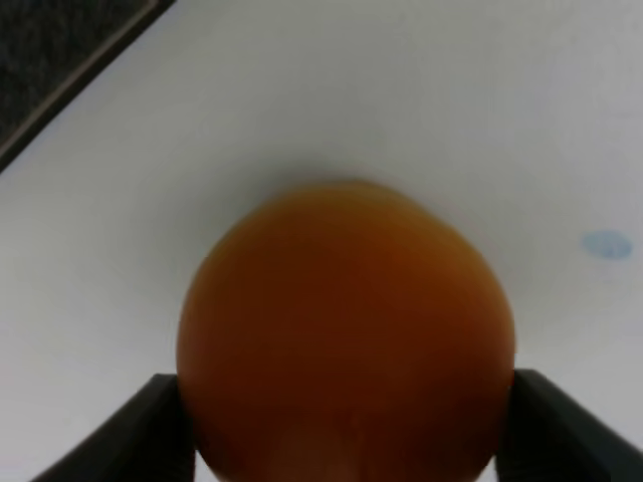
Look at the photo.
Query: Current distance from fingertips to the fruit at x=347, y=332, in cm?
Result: Looks like 3.6 cm.
